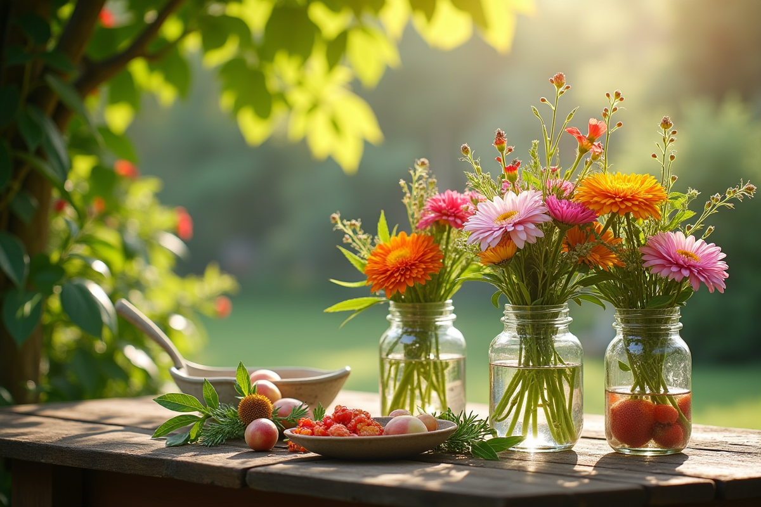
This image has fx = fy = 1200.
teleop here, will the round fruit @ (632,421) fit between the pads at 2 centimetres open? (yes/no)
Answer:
no
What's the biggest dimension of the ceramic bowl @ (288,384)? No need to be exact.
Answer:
Estimated 17 centimetres.
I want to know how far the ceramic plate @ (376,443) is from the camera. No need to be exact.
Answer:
Somewhere near 102 centimetres.
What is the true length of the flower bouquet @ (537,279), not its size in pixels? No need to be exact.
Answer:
Around 35 centimetres long.
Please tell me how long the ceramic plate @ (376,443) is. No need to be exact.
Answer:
close to 15 centimetres
